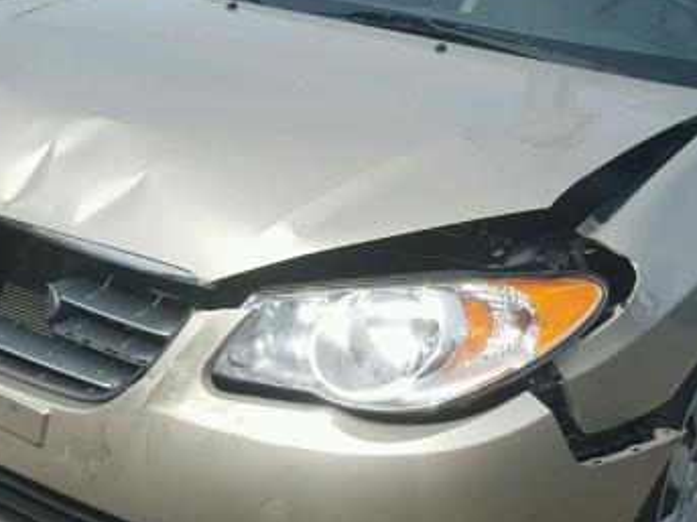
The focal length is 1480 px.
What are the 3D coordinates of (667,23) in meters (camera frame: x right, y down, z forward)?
(0.79, -0.59, 3.62)

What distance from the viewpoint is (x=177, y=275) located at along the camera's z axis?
251 centimetres

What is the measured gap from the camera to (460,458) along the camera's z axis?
2386 mm

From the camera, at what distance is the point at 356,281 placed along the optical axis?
2.53 meters

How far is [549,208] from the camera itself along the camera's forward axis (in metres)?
2.66

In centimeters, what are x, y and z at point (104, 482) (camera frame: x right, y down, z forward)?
(-41, 37, 251)

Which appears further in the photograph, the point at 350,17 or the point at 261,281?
the point at 350,17

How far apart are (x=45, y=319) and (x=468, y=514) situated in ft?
2.79

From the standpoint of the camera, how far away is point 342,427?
7.89 feet

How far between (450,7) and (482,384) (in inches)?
64.0

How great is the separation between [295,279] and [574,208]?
1.85ft

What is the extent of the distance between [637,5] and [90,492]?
193cm

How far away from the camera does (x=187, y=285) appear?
8.25 feet

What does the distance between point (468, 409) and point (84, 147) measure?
0.88 meters

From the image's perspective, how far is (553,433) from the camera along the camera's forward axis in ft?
8.15

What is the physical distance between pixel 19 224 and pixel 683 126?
4.51 ft

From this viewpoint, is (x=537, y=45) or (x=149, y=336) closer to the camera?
(x=149, y=336)

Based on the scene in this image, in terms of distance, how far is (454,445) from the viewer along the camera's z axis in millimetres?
2388

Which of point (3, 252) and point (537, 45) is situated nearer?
point (3, 252)

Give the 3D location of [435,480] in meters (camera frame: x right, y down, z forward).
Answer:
(0.14, 0.35, 2.38)

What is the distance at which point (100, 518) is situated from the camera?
259 centimetres
